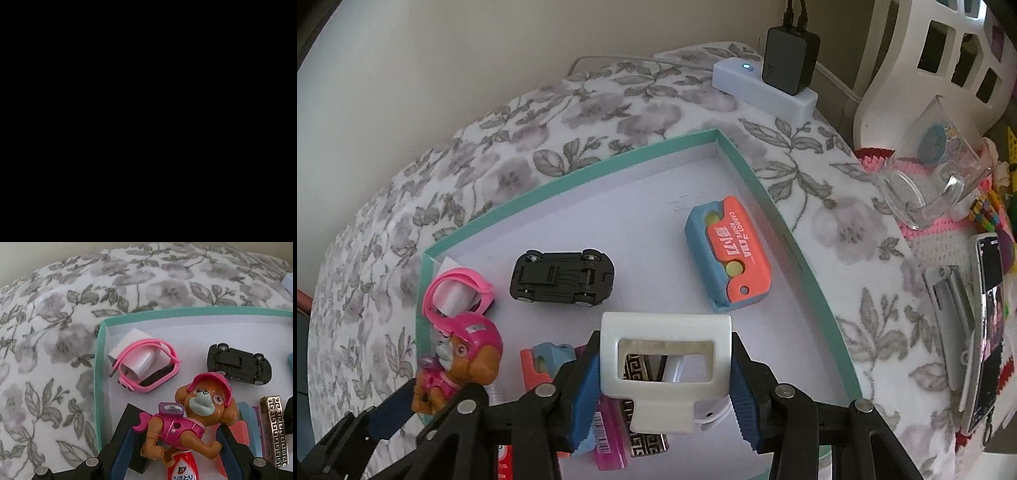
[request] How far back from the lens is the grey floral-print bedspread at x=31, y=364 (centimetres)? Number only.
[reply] 23
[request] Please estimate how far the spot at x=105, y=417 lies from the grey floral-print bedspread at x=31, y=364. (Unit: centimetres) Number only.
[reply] 16
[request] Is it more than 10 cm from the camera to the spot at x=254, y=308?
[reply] yes
